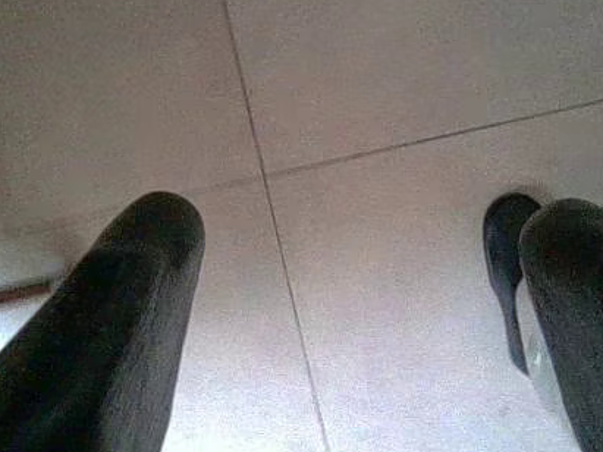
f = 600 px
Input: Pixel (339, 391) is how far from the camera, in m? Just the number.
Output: 0.675
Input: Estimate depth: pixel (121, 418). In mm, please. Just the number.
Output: 66
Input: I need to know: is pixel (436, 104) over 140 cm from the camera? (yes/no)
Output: no
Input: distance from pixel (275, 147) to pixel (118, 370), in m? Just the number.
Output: 0.576
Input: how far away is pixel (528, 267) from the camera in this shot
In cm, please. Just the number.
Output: 10.0
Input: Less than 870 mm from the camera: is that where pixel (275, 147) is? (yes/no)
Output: yes
